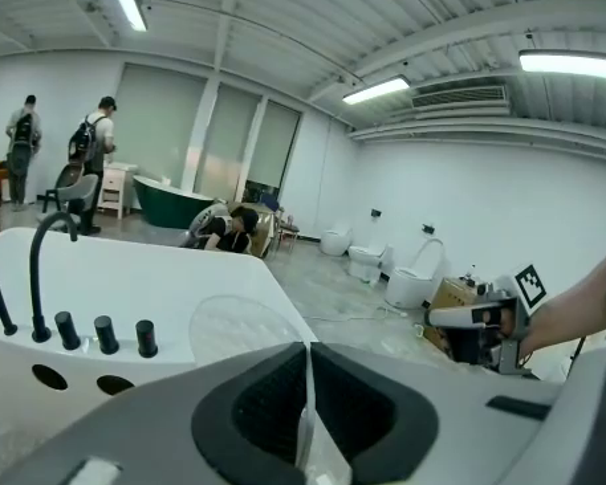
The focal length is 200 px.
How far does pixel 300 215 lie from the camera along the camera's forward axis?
422.7 cm

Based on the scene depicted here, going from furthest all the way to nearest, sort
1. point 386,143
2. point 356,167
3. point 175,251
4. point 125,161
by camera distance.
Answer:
point 356,167, point 386,143, point 125,161, point 175,251

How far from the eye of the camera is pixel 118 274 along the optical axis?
0.584m

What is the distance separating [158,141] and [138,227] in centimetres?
157.0

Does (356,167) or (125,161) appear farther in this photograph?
(356,167)

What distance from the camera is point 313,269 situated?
2.870 meters

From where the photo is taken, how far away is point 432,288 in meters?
2.472

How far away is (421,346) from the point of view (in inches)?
63.23

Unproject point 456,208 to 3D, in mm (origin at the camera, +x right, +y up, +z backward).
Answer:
(2127, 477, -2366)

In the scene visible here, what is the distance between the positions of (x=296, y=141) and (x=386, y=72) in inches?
81.61

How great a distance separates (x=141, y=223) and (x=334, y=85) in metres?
3.578

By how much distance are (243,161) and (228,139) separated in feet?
1.579

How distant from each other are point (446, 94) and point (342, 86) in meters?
1.629

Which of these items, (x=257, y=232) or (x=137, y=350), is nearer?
(x=137, y=350)

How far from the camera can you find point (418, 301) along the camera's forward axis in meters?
2.384

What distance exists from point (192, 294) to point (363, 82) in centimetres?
313.4

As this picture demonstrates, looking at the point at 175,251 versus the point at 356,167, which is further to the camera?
the point at 356,167

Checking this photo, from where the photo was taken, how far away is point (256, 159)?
358.9 cm

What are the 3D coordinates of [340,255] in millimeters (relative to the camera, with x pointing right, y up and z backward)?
(743, -252, -3953)

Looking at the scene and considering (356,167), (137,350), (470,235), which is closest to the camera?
(137,350)

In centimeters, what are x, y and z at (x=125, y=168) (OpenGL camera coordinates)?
(-264.1, 111.4, -230.5)

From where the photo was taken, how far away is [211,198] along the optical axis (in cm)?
326.7

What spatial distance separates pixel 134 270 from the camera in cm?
65.0
